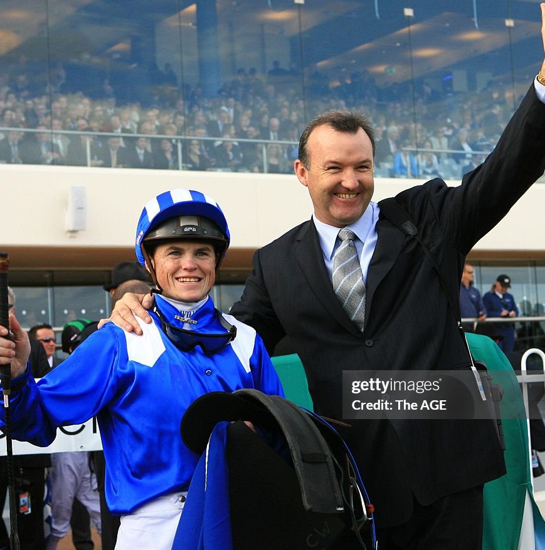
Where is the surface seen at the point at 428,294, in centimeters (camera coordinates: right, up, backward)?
(44, -6, -263)

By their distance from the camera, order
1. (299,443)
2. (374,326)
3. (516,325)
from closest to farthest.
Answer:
(299,443) → (374,326) → (516,325)

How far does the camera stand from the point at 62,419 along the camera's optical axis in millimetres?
2300

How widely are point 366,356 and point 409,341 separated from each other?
13 cm

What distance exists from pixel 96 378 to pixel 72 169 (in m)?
11.6

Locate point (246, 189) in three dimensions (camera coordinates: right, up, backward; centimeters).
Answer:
(-41, 132, -1448)

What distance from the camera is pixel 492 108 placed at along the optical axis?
17.3m

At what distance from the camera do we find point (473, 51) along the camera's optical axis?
17.4 m

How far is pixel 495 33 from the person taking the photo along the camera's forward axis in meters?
17.5

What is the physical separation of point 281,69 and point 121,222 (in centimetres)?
396

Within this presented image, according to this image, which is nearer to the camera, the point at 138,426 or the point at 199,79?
the point at 138,426

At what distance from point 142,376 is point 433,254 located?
0.92 meters

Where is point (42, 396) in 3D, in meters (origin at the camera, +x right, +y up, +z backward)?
(-0.56, -0.30, -2.29)

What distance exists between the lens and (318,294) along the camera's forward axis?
8.86ft

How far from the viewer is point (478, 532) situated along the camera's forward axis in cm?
255

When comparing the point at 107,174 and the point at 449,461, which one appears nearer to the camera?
the point at 449,461

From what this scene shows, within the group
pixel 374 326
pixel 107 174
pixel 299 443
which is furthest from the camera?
pixel 107 174

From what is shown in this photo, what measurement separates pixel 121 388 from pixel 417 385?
0.81 meters

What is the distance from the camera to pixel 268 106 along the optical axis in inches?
598

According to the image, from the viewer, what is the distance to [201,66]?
1486 cm

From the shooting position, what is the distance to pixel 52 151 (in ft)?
44.3

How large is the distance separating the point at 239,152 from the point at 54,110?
2.88 m
